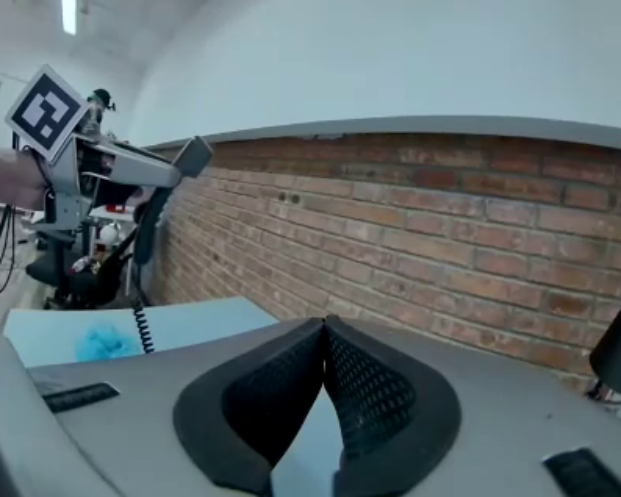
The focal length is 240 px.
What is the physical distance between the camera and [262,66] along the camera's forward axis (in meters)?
0.782

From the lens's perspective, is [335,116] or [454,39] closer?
[454,39]

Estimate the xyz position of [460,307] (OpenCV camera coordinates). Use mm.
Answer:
(347, 150, 501)

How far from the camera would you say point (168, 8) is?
1712 millimetres

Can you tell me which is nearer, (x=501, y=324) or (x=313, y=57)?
(x=501, y=324)

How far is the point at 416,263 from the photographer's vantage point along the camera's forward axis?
0.568 m

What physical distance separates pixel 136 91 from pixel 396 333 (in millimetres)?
5452

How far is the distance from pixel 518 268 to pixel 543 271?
0.057 meters

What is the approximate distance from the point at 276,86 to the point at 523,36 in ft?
2.471

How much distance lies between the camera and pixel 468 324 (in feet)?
1.609

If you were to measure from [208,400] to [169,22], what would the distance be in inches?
155.06

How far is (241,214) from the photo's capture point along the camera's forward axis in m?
1.033

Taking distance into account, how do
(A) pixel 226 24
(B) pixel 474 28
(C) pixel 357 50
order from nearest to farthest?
(B) pixel 474 28
(C) pixel 357 50
(A) pixel 226 24

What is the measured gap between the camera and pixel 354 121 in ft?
1.746

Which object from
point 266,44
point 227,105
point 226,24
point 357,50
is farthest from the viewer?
point 226,24

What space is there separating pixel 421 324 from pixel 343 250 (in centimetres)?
29.6

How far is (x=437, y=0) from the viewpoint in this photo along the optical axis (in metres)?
0.343

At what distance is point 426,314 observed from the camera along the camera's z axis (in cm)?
55.4

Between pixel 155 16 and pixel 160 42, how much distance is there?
64.8cm

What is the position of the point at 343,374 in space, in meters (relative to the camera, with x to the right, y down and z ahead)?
(0.013, 0.053, 0.096)

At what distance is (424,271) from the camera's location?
0.556 m

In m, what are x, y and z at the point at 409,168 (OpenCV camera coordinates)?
(0.263, -0.208, 0.569)
